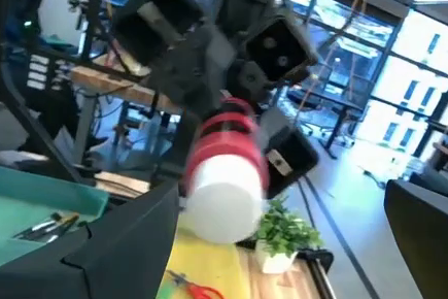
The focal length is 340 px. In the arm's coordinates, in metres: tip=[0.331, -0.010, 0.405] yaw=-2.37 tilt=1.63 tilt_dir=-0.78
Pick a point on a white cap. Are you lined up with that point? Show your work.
White cap: pixel (225, 198)
Where the gripper would land if lowered vertically: below the picture
Error right in the picture ≈ -0.021 m
Error up in the picture ≈ 0.003 m
Picture right, in the arm's axes = (cos(yaw), sin(yaw)) = (cos(-2.37), sin(-2.37)) = (-0.717, -0.697)
Picture up, in the arm's axes = (-sin(yaw), cos(yaw)) = (0.697, -0.717)
Move = error right × picture right + error up × picture up = -0.021 × (-0.717, -0.697) + 0.003 × (0.697, -0.717) = (0.017, 0.012) m
Goal = tip + move = (0.331, -0.010) + (0.017, 0.012) = (0.348, 0.002) m
Length of the move = √(0.017² + 0.012²) = 0.021 m
Lined up (within 0.02 m)? 0.021 ≥ 0.02, so no
